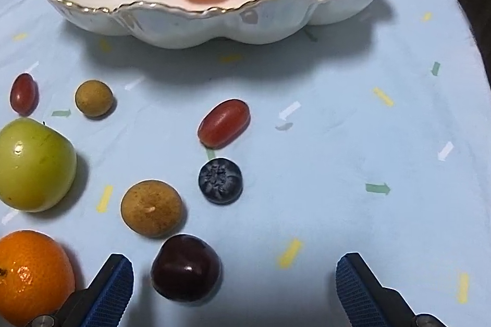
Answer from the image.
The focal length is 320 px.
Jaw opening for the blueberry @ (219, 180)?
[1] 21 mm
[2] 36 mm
1

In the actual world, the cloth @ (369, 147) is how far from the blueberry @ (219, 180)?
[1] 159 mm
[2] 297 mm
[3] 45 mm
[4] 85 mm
4

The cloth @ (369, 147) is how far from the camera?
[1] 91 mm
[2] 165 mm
2

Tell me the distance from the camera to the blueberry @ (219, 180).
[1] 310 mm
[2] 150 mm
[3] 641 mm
2

